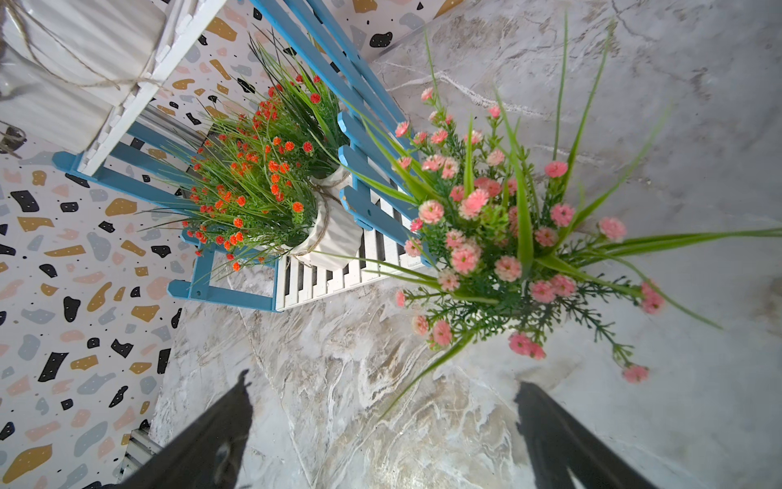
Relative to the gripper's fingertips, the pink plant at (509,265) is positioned 54mm to the right, 25mm up and 43mm forward.
